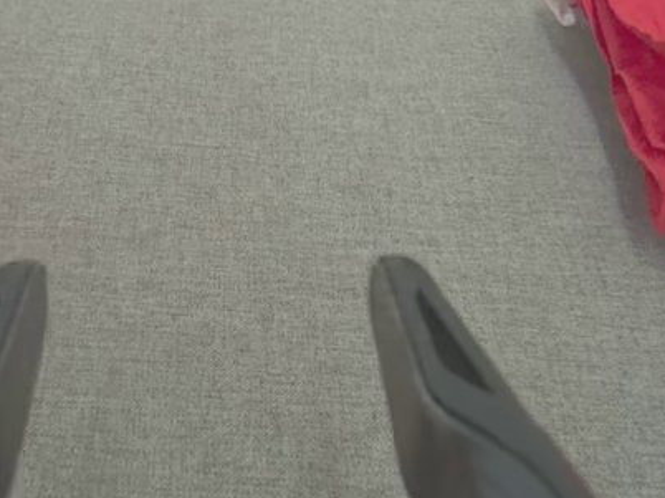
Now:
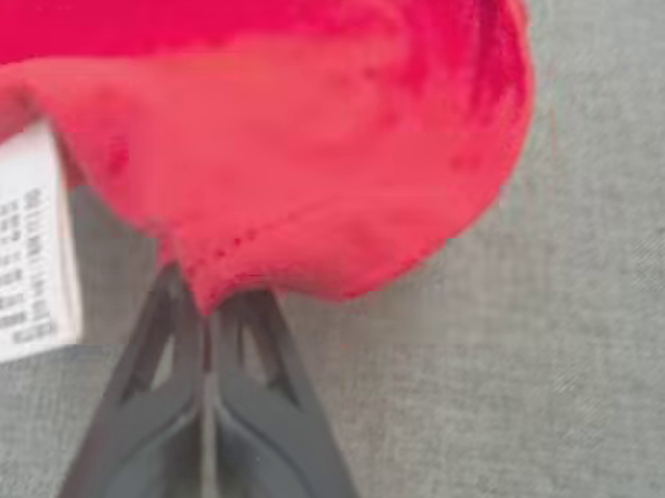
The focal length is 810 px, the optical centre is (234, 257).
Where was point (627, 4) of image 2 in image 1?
[433, 45]
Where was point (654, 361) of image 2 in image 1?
[474, 260]
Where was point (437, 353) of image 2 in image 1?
[309, 264]
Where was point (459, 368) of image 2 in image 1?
[326, 272]
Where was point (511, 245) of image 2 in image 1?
[360, 193]
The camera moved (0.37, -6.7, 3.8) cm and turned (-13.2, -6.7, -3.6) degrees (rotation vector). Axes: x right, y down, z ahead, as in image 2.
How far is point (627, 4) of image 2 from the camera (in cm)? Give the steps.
In image 1: (433, 45)
Lens distortion: small
With the camera's turn undone = (433, 45) rotated by (13.2, 6.7, 3.6) degrees = (583, -166)
Shift in y = -166 − 4 = -170 px
Pixels from centre = -166 − 257 = -423 px
Depth = (focal length × move down − pixels from centre × move ahead) / shift = (810 × (-6.7) − (-423) × 3.8) / (-170) = (-5427 − (-1607.4)) / (-170) = -3819.6 / (-170) = 22.5 cm
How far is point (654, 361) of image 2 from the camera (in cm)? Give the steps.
In image 1: (474, 260)
Lens distortion: small
With the camera's turn undone = (474, 260) rotated by (13.2, 6.7, 3.6) degrees = (594, 86)
Shift in y = 86 − 361 = -275 px
Pixels from centre = 86 − 257 = -171 px
Depth = (focal length × move down − pixels from centre × move ahead) / shift = (810 × (-6.7) − (-171) × 3.8) / (-275) = (-5427 − (-649.8)) / (-275) = -4777.2 / (-275) = 17.4 cm
